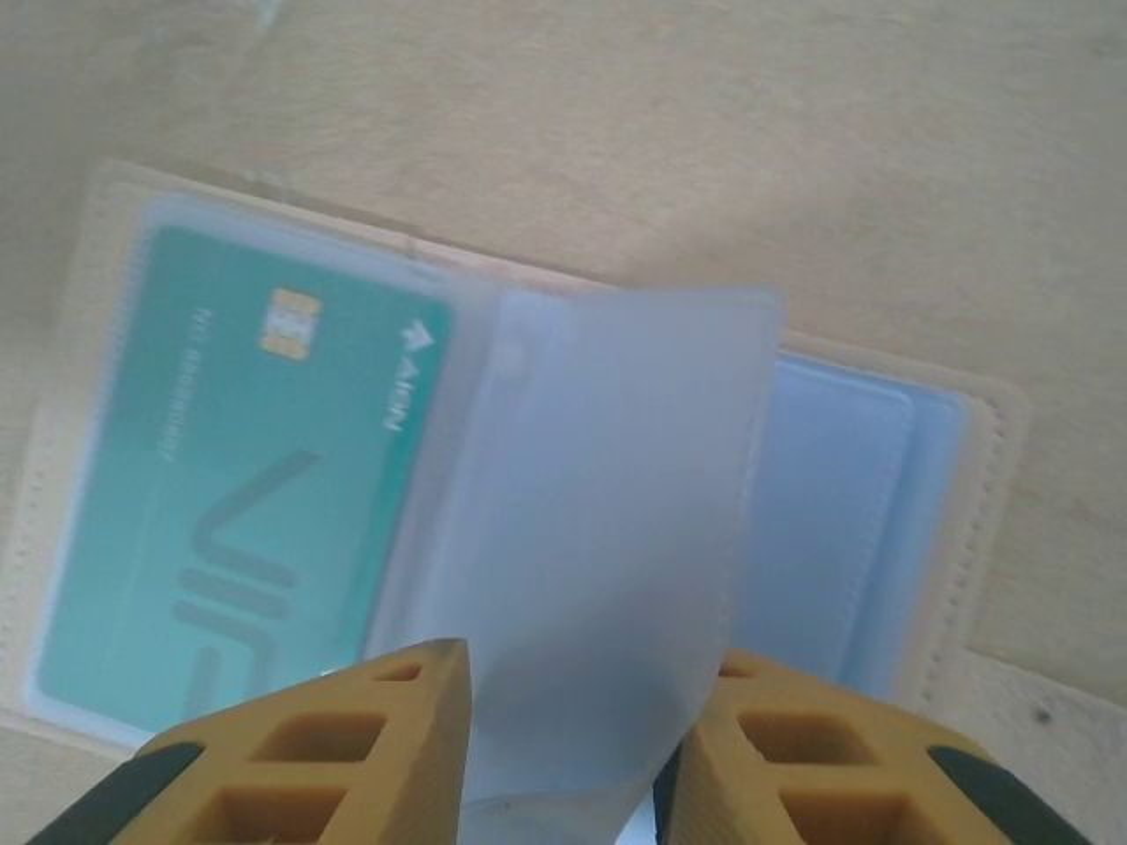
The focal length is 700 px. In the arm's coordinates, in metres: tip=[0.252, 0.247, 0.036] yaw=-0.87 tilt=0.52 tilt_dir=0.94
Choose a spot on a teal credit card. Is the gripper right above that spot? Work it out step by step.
Teal credit card: pixel (256, 444)
Going straight down, the gripper lands at: (582, 627)
Error right in the image ≈ -0.057 m
Error up in the image ≈ 0.030 m
Image right, in the arm's axes = (cos(yaw), sin(yaw)) = (cos(-0.87), sin(-0.87)) = (0.645, -0.764)
Image up, in the arm's axes = (-sin(yaw), cos(yaw)) = (0.764, 0.645)
Move = error right × image right + error up × image up = -0.057 × (0.645, -0.764) + 0.030 × (0.764, 0.645) = (-0.014, 0.063) m
New position = tip + move = (0.252, 0.247) + (-0.014, 0.063) = (0.238, 0.310) m
Length of the move = √((-0.014)² + 0.063²) = 0.065 m
Lined up (within 0.02 m)? 0.065 ≥ 0.02, so no
